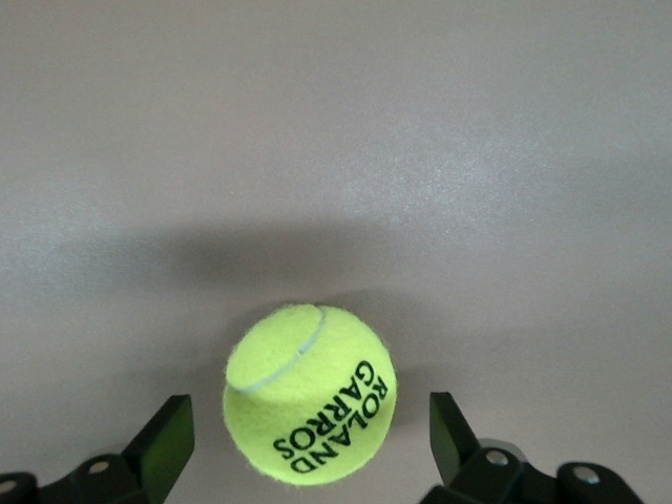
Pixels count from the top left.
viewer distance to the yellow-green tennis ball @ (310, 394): 0.13 m
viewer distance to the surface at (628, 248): 0.19 m
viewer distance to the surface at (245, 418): 0.14 m
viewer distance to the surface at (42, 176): 0.19 m
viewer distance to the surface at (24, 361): 0.19 m
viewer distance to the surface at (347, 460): 0.14 m
